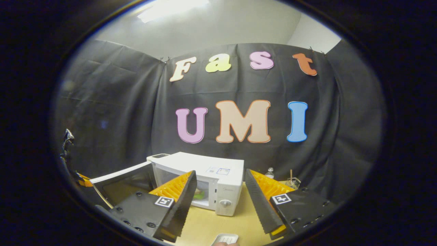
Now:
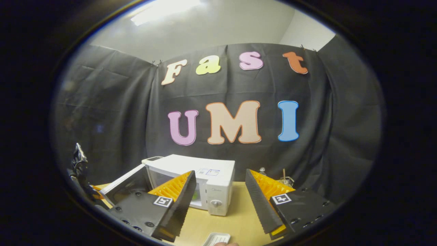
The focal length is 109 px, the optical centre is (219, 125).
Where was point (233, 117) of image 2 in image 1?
[243, 116]
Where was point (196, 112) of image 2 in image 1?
[205, 109]
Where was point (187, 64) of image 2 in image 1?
[196, 61]
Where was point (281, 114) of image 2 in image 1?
[291, 115]
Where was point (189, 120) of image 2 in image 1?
[198, 118]
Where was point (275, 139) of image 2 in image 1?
[283, 139]
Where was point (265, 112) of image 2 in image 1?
[275, 112]
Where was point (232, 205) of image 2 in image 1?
[240, 205]
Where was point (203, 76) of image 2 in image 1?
[213, 74]
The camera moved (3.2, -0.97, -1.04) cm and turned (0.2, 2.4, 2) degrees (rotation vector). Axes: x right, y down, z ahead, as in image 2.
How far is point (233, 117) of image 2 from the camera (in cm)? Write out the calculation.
Match in image 1: (243, 116)
Lens distortion: small
With the camera's turn undone = (243, 116) rotated by (-0.2, -2.4, -2) degrees = (238, 116)
Disparity in x = 238 - 233 = 5 px, too small to triangulate
Depth ≈ 69.9 cm
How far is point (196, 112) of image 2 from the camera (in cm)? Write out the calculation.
Match in image 1: (205, 109)
Lens distortion: small
With the camera's turn undone = (205, 109) rotated by (-0.2, -2.4, -2) degrees = (200, 110)
Disparity in x = 200 - 196 = 4 px, too small to triangulate
Depth ≈ 76.4 cm
